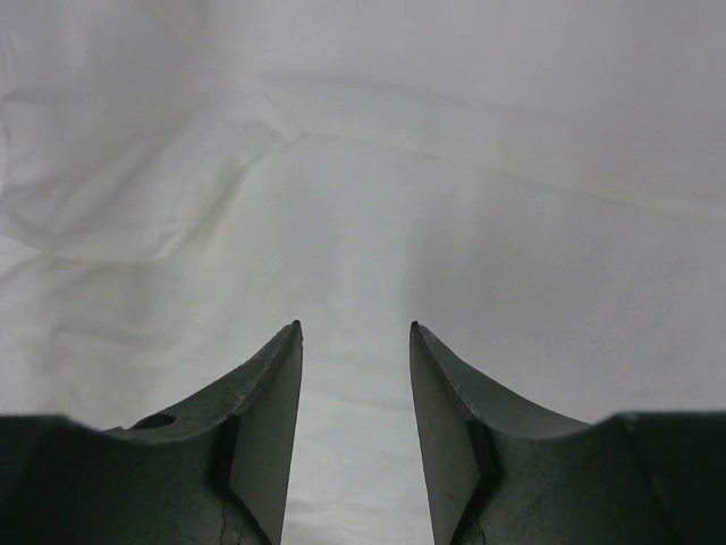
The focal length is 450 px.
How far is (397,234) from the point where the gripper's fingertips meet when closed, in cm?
9.2

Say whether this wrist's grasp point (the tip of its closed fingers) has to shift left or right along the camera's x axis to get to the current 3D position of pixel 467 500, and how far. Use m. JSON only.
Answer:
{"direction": "right", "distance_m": 0.019}

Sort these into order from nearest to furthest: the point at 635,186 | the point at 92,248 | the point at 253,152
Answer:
the point at 635,186
the point at 253,152
the point at 92,248

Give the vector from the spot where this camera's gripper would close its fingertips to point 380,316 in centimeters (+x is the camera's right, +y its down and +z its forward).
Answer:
(1.2, 0.2, 8.4)

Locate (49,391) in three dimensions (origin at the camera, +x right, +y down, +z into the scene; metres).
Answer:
(-0.197, 0.074, 0.277)

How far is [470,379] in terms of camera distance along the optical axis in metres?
0.097

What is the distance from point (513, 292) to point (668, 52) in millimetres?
130

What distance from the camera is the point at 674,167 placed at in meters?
0.204

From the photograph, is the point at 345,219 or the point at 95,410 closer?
the point at 345,219

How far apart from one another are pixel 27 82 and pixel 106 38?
0.196 ft

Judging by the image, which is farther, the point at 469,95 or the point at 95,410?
the point at 95,410

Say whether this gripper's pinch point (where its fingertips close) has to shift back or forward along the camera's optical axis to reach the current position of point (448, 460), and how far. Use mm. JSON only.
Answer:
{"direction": "back", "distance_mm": 64}

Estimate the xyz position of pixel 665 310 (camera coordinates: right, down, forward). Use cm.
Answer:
(14.4, 1.7, 20.7)

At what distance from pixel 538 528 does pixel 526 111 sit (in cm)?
20.5

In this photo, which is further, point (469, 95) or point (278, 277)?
point (278, 277)

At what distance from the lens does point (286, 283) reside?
24.2 cm

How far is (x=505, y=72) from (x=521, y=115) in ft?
0.074

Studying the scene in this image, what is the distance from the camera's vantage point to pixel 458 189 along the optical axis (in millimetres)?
222

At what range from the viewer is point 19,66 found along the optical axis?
0.267 m

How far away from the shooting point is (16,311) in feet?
0.913

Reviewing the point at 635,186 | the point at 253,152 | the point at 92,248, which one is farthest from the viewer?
the point at 92,248

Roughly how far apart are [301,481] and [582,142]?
0.229 metres

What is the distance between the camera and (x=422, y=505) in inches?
9.19

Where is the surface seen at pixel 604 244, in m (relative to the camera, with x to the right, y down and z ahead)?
(0.116, -0.014, 0.211)

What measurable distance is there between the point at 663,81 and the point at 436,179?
11.2 cm

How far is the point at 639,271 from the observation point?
20.8 cm

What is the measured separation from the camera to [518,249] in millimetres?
218
